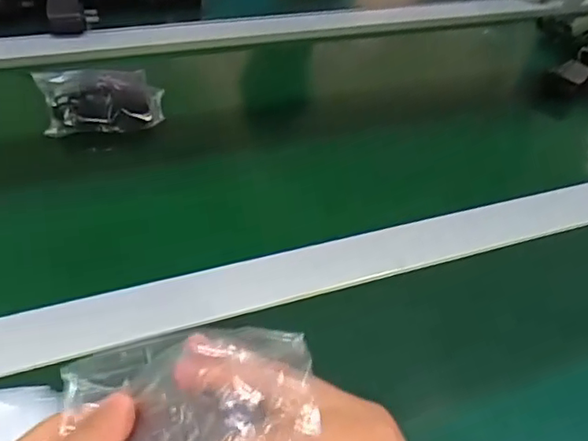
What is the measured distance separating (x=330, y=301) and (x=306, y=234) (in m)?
0.528

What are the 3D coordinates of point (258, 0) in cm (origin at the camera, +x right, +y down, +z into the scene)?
(-7.6, -47.3, 126.7)

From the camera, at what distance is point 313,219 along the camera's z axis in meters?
1.263

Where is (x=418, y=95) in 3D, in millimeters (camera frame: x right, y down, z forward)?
(234, -235, 1120)

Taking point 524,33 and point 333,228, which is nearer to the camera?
point 524,33

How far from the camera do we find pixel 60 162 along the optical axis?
0.851m

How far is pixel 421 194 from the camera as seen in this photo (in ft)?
3.600

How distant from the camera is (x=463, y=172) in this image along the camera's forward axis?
1.025m

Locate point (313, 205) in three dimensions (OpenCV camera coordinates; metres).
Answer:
(0.042, -0.031, 1.262)

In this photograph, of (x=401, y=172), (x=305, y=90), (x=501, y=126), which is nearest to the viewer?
(x=501, y=126)

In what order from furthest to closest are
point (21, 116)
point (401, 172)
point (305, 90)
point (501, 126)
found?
point (305, 90), point (401, 172), point (501, 126), point (21, 116)

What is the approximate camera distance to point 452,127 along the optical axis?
1056 mm

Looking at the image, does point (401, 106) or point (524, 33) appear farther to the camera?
point (401, 106)

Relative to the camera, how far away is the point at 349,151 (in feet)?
3.986

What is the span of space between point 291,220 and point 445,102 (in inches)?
16.05

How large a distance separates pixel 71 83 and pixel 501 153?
0.663 metres

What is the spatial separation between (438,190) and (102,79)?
2.132ft

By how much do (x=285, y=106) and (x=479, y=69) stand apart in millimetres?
425

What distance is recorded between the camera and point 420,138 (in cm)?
110.3

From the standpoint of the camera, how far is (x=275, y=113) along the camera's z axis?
1.299 metres

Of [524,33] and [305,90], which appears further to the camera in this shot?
[305,90]

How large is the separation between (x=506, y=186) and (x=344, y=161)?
365mm

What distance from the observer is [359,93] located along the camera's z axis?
3.955 feet
